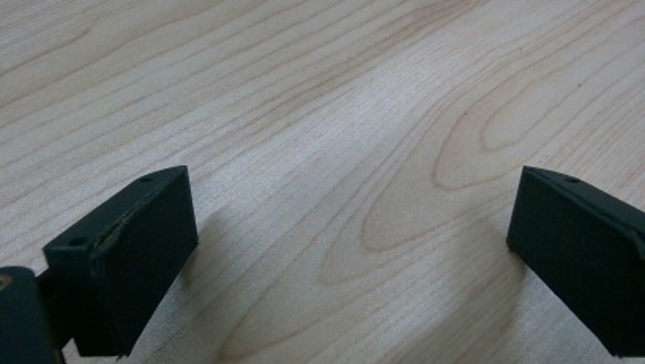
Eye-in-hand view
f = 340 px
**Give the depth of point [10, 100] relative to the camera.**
It's 4.7 inches away.

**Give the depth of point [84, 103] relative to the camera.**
It's 4.7 inches away.

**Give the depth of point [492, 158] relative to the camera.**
It's 4.3 inches away.

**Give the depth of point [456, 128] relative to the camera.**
It's 4.5 inches away.

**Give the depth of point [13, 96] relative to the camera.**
It's 4.7 inches away.

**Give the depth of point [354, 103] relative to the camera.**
It's 4.6 inches away.

